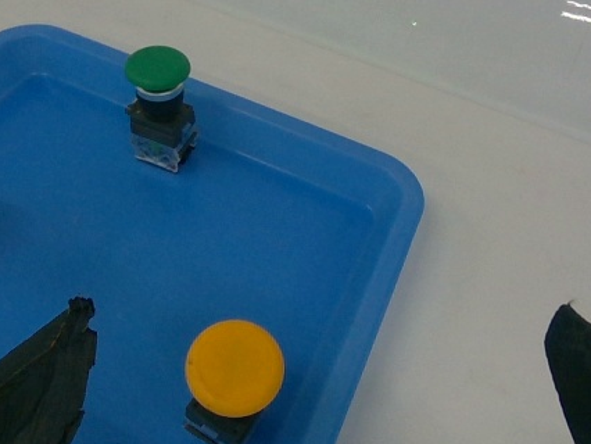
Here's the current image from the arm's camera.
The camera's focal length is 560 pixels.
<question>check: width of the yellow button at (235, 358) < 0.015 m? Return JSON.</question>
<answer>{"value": false}</answer>
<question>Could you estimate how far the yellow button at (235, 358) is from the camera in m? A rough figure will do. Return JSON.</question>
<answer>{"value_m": 0.22}</answer>
